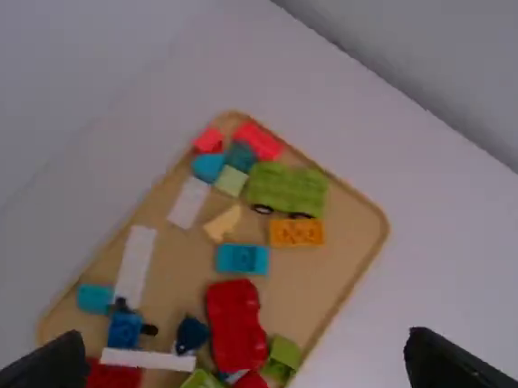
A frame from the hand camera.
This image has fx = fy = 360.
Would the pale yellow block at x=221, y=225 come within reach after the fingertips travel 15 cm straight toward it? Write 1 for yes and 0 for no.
0
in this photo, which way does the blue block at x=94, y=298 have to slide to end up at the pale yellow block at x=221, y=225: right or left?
right
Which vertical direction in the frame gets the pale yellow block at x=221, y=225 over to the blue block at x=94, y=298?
down
